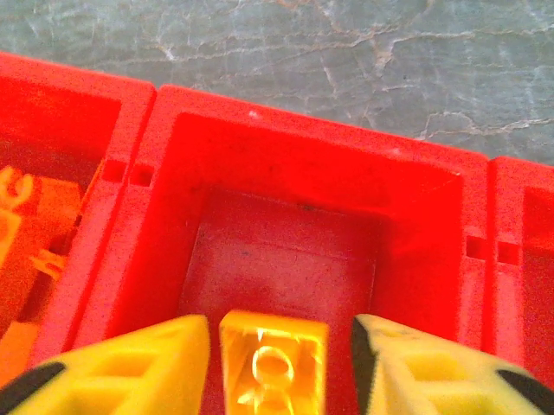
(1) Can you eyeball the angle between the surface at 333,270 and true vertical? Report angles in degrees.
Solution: about 89°
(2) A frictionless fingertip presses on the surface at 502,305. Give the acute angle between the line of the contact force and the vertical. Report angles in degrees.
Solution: about 5°
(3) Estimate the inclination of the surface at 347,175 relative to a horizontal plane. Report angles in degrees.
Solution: about 89°
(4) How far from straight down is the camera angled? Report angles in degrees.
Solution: about 15°
